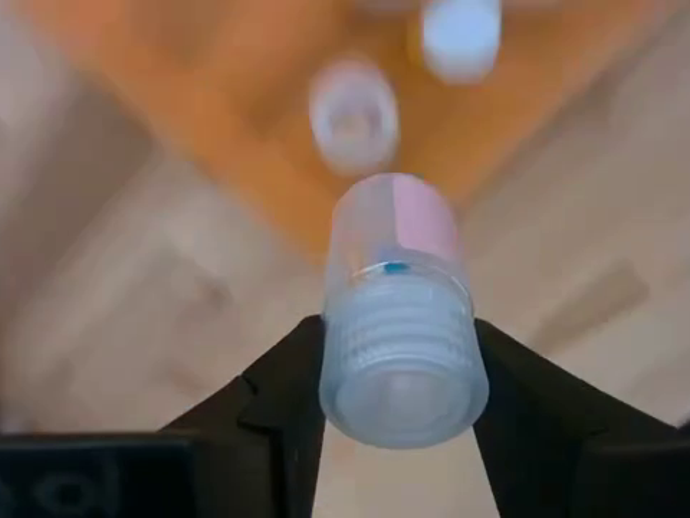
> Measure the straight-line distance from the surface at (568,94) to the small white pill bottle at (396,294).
0.213 m.
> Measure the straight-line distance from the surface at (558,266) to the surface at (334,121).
0.164 m.
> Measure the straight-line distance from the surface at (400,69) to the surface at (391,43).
0.013 m.
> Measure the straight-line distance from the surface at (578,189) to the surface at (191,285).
0.230 m.
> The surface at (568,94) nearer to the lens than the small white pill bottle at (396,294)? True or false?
False.
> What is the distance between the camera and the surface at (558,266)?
0.285 m.
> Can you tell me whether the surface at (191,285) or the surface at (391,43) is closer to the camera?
The surface at (391,43).
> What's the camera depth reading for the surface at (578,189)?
0.266 m.
